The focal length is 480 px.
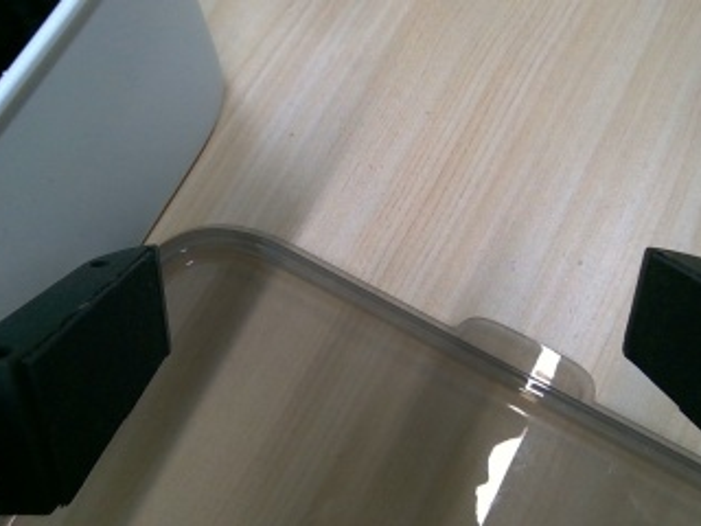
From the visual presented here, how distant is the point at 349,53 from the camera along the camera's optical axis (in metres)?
0.170

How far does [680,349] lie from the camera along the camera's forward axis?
0.257ft

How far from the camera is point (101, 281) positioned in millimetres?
73

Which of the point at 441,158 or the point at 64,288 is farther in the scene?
the point at 441,158

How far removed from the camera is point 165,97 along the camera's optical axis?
0.129 m

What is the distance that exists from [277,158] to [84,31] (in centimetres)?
7.5

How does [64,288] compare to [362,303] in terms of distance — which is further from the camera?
[362,303]

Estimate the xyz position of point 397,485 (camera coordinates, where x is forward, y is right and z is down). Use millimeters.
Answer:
(137, 14, 64)

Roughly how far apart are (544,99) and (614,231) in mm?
51

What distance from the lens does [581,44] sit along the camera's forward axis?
166mm

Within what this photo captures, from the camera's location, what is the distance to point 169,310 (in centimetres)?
15.2

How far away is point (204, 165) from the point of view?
0.534ft

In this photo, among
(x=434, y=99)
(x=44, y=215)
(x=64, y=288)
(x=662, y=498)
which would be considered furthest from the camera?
(x=434, y=99)

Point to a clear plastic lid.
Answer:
(338,417)

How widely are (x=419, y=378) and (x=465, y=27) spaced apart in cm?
12.5

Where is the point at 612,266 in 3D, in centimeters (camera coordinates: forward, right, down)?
(14.8, 8.3, 0.1)

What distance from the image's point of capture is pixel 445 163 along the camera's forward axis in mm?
159

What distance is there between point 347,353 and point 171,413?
0.183ft
